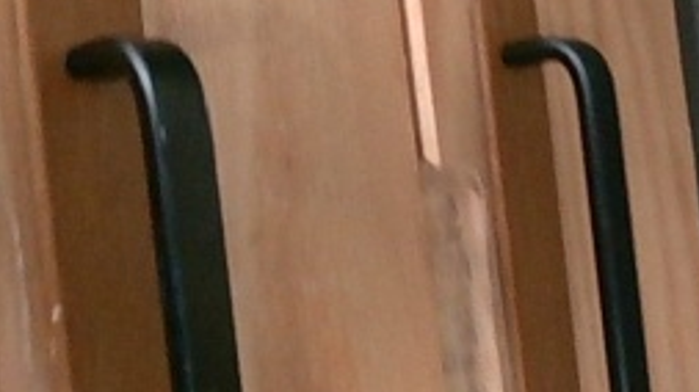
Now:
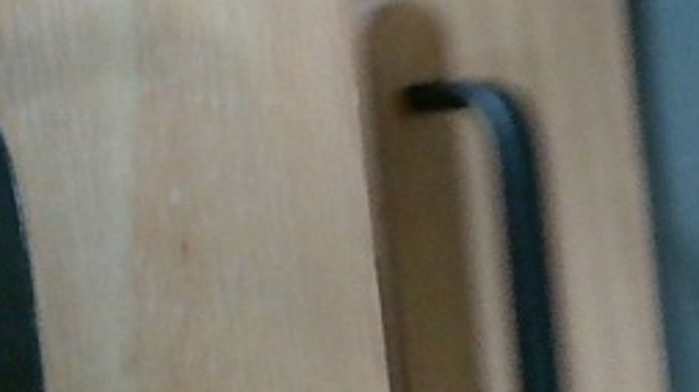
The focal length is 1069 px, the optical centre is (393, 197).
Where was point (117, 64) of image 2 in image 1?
[244, 35]
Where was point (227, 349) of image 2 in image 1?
[318, 234]
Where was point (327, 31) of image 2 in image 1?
[383, 15]
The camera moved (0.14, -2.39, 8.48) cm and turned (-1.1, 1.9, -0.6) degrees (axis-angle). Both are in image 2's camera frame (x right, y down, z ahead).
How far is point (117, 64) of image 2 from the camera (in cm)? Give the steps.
Same point in image 1: (244, 35)
Lens distortion: small
Corrected for the turn = (244, 35) rotated by (1.1, -1.9, 0.6) degrees = (209, 11)
Disparity in x = 209 − 117 = 92 px
Pixels from centre = 209 − 393 = -184 px
Depth = (focal length × move right − pixels from centre × move ahead) / disparity = (1069 × 0.14 − (-184) × 8.48) / 92 = (149.66 − (-1560.32)) / 92 = 1709.98 / 92 = 18.6 cm
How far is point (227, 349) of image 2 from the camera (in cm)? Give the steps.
Same point in image 1: (318, 234)
Lens distortion: small
Corrected for the turn = (318, 234) rotated by (1.1, -1.9, 0.6) degrees = (282, 213)
Disparity in y = 213 − 349 = -136 px
Pixels from centre = 213 − 197 = 16 px
Depth = (focal length × move down − pixels from centre × move ahead) / disparity = (1069 × (-2.39) − 16 × 8.48) / (-136) = (-2554.91 − 135.68) / (-136) = -2690.59 / (-136) = 19.8 cm
